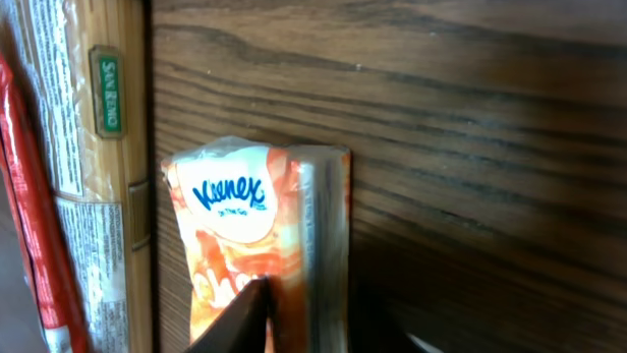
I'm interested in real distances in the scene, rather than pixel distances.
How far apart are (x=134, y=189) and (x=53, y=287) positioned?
0.05 m

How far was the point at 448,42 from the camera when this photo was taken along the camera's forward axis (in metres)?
0.07

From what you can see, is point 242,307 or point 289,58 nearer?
point 242,307

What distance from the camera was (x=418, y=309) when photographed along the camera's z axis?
0.295 feet

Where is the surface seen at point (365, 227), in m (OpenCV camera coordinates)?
(0.015, 0.014, 0.094)

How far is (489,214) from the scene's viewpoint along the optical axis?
0.249 feet

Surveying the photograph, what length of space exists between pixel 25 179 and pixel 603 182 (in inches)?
7.01

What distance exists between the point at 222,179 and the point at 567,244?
8.0cm

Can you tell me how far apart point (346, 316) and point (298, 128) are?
2.25 inches

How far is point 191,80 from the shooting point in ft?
0.40

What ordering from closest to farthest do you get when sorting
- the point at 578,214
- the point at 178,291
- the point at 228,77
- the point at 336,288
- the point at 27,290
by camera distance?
the point at 578,214, the point at 336,288, the point at 228,77, the point at 178,291, the point at 27,290

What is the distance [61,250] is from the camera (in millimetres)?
137

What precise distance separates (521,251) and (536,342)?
22 millimetres

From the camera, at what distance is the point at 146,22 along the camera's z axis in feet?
0.43

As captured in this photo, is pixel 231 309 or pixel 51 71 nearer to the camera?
pixel 231 309

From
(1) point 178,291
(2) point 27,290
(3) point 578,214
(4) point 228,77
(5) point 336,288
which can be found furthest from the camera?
(2) point 27,290

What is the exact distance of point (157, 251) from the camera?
0.520ft

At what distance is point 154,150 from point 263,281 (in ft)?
0.28

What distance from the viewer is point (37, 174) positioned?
12.7cm

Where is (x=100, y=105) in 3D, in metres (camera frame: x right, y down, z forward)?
(-0.079, -0.026, 0.121)

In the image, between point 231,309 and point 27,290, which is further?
point 27,290

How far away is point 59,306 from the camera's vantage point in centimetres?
13.8

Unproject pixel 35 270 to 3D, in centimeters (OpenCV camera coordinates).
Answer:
(-11.6, 3.9, 13.5)
